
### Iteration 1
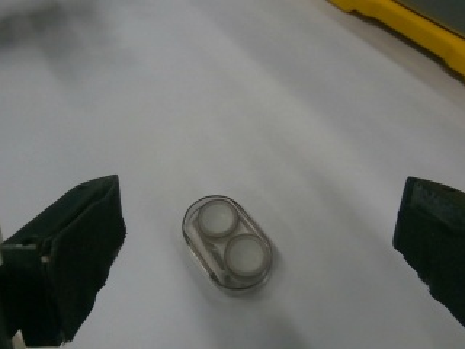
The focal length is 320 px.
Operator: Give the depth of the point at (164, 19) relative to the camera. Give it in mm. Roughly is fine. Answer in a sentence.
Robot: The point at (164, 19) sits about 345 millimeters away.
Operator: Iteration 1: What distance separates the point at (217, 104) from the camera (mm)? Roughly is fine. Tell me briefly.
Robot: Looks like 274 millimeters.
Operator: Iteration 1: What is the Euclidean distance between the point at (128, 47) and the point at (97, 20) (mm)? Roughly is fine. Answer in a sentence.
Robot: It comes to 66 millimeters.

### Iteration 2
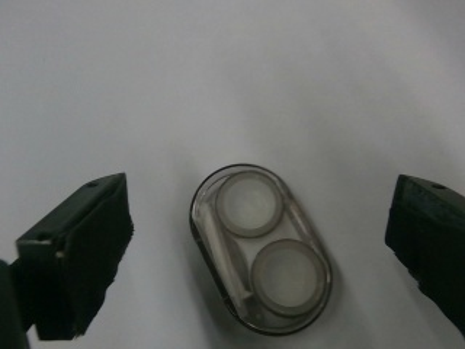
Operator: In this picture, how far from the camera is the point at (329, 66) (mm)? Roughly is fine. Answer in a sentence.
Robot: I'd estimate 157 millimeters.

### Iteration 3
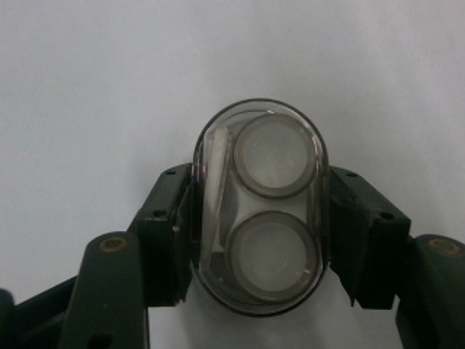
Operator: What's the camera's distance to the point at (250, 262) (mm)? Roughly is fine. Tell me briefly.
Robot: 80 millimeters or so.
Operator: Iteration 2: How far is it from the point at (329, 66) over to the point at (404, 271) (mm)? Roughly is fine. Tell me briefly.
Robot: approx 99 millimeters

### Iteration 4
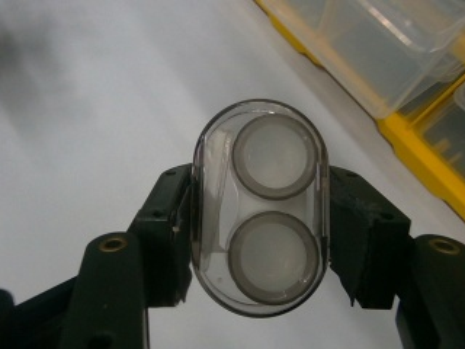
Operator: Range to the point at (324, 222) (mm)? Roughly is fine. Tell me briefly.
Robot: Depth: 85 millimeters.
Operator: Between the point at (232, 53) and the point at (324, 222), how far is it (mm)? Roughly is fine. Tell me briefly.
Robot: Somewhere around 294 millimeters.
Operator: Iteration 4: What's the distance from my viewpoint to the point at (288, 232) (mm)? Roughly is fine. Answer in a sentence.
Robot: It's 80 millimeters away.
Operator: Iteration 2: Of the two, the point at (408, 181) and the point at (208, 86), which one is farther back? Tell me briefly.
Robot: The point at (208, 86), by depth.

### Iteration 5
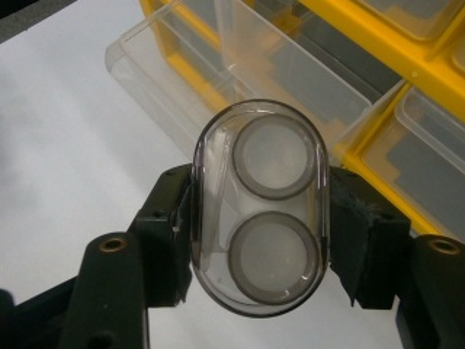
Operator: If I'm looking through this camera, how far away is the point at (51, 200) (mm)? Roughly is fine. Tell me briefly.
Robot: Around 344 millimeters.
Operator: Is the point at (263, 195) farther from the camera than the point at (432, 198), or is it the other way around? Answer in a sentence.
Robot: I'd go with the point at (432, 198).
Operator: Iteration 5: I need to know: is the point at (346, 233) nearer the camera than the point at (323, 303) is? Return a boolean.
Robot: True
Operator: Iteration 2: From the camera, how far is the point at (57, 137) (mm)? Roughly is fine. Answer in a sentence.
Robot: It's about 155 millimeters away.

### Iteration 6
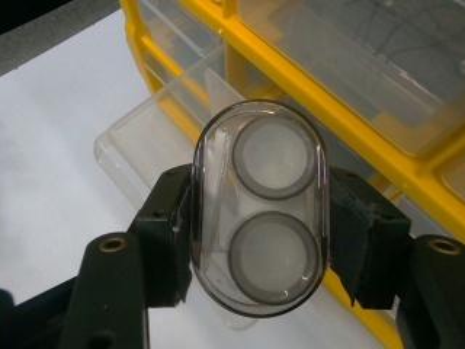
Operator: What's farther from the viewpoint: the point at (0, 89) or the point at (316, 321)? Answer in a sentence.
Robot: The point at (0, 89) is further.
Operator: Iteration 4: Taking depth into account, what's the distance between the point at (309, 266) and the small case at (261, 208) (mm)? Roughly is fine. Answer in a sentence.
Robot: My estimate is 19 millimeters.
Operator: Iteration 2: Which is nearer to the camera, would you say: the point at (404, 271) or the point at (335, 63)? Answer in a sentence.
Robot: The point at (404, 271) sits closer.
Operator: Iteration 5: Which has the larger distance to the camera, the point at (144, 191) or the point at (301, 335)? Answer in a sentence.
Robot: The point at (144, 191), it's more distant.
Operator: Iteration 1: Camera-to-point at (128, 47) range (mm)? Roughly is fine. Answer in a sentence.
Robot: The depth is 322 millimeters.
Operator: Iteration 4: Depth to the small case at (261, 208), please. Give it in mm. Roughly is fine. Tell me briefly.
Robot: Depth: 81 millimeters.
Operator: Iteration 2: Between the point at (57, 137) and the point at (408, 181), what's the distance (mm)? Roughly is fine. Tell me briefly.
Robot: Approximately 153 millimeters.
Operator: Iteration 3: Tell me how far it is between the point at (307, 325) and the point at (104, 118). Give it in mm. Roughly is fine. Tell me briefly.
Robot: Roughly 103 millimeters.
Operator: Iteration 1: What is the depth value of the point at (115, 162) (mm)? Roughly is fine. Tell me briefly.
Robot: Maybe 247 millimeters.
